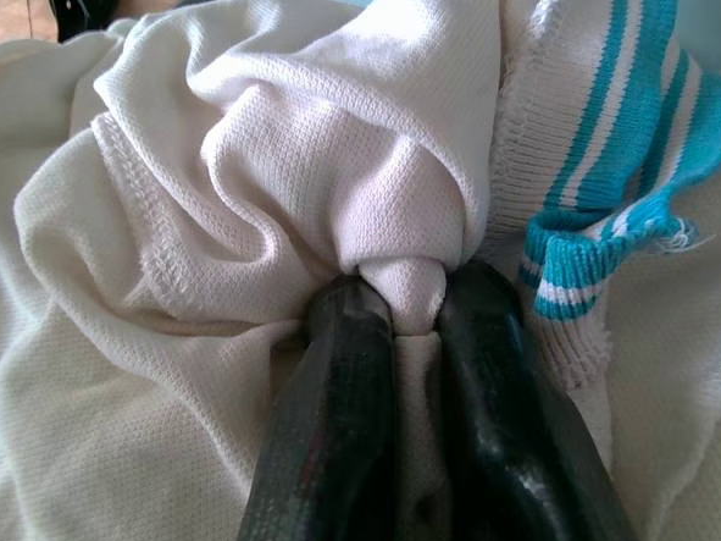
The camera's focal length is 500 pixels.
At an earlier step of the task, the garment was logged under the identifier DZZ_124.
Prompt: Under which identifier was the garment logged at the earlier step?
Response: It was DZZ_124.

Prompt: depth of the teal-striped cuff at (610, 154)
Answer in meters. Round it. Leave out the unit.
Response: 0.09

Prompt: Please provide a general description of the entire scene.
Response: Two dark gripper fingers are pinching a fold of pale knitted fabric. The fabric lies in loose folds, and a ribbed section with teal and white stripes appears at the upper right. A small area of brownish surface and a black object are visible at the upper left.

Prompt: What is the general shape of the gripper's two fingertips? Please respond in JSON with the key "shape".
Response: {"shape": "rounded"}

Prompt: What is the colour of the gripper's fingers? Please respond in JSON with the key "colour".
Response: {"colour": "black"}

